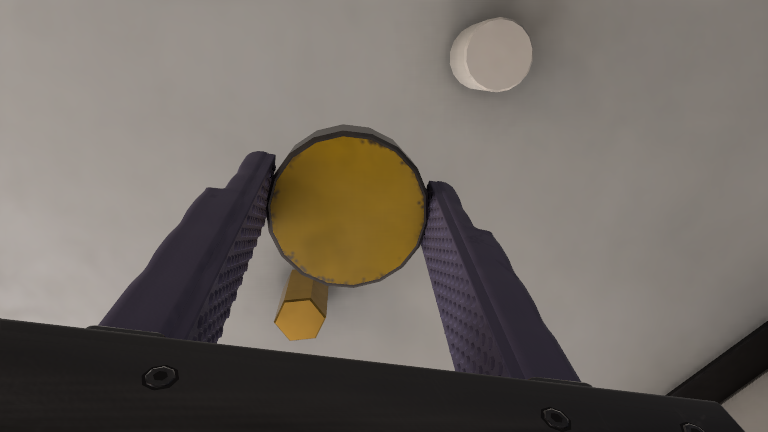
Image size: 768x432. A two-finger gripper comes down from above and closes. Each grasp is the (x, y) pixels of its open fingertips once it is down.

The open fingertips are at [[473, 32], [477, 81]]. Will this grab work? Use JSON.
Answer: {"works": false, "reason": "too_narrow"}

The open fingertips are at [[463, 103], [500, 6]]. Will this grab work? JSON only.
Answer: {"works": true}

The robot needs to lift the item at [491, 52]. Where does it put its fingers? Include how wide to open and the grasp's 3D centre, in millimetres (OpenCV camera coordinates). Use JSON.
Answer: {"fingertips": [[482, 2], [486, 107]], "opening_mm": 61, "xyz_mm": [62, -98, 301]}

